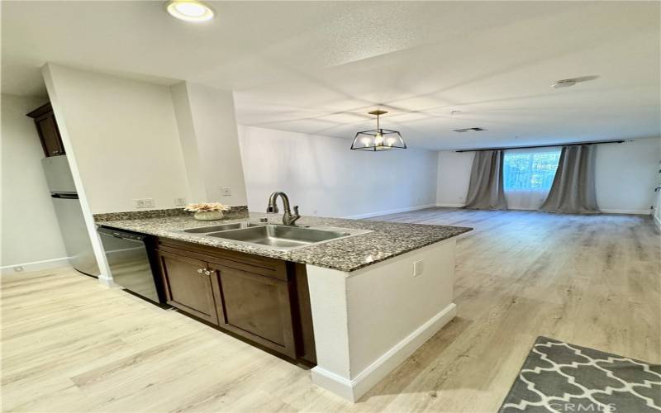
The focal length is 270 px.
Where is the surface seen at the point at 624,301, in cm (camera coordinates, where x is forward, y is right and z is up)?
(235, 257, -84)

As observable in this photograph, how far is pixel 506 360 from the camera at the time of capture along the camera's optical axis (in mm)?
1646

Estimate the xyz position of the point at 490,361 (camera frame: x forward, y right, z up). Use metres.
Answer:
(1.64, 0.98, -0.95)

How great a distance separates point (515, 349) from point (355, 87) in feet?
8.75

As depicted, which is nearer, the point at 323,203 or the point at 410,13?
the point at 410,13

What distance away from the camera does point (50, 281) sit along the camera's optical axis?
3.15m

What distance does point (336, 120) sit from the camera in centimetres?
452

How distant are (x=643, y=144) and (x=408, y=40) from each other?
930 centimetres

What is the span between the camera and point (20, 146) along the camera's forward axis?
3322 mm

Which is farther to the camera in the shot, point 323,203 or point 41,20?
point 323,203

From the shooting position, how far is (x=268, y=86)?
280cm

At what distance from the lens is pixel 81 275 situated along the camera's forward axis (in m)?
3.30

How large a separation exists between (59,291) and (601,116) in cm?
773

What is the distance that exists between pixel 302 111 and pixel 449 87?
195 centimetres

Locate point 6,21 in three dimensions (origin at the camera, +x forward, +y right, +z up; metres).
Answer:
(1.57, -1.90, 1.09)

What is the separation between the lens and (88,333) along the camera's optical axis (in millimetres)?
2051

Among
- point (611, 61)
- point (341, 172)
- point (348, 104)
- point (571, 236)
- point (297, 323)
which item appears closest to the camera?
point (297, 323)

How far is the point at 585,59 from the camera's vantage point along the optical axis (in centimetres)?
219

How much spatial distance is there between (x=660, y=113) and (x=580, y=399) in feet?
17.1

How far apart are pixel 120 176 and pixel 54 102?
78 centimetres

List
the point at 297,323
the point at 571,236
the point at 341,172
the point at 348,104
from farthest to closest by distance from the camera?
the point at 341,172 → the point at 571,236 → the point at 348,104 → the point at 297,323

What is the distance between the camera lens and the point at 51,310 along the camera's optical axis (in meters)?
2.43

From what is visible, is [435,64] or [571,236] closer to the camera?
[435,64]
